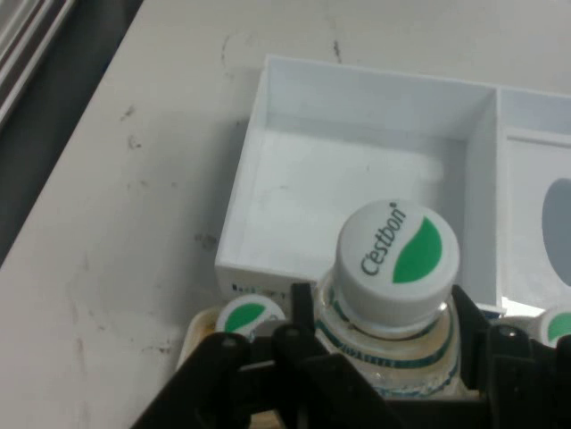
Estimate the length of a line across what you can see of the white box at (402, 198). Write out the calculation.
Actual size: about 20.9 cm
Opposite edges: (235, 176), (511, 213)
Size in pixels = sqrt((511 - 235)^2 + (213 - 176)^2) = 278 px
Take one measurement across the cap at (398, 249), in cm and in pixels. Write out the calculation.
Actual size: about 3.9 cm
Opposite edges: (381, 335), (409, 202)
Size in pixels = sqrt((409 - 381)^2 + (335 - 202)^2) = 136 px
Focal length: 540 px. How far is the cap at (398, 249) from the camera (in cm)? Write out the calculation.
Depth = focal length * actual size / size in pixels = 540 * 3.9 / 136 = 15.5 cm
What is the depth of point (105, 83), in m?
0.54
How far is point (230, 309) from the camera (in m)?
0.24
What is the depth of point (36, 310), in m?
0.43
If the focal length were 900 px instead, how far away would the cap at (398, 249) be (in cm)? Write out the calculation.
Depth = focal length * actual size / size in pixels = 900 * 3.9 / 136 = 25.8 cm
